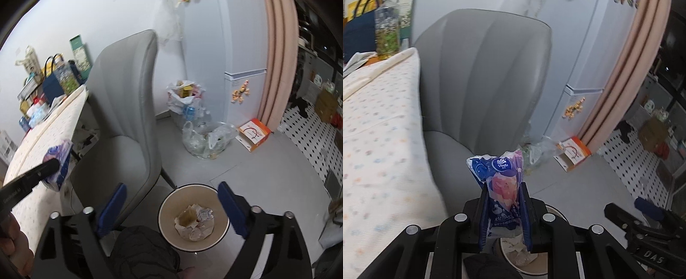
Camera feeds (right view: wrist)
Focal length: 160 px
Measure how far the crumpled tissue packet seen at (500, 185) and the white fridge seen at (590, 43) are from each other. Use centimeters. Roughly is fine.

82

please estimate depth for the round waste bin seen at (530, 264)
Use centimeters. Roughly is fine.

51

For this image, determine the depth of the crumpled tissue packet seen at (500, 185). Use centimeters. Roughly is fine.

11

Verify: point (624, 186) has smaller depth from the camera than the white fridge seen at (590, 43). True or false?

false

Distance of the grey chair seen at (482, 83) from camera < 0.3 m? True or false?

false

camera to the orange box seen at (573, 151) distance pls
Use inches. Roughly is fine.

47

